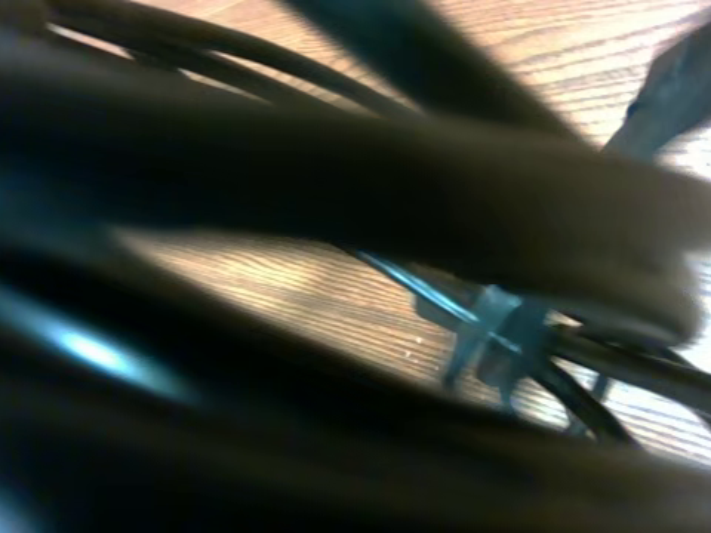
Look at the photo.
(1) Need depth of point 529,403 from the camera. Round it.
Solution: 23 cm.
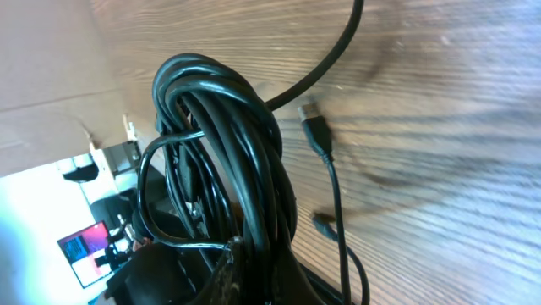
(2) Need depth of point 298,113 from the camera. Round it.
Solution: 23 cm.
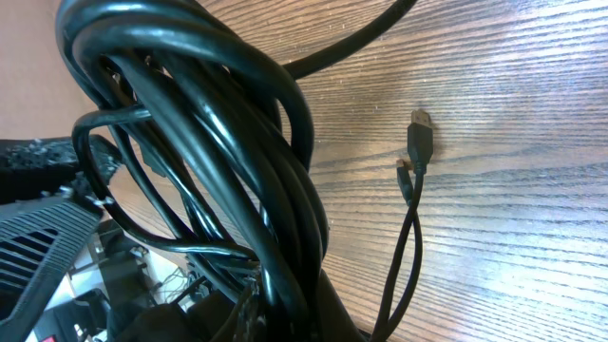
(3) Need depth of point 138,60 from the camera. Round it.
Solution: 6 cm.
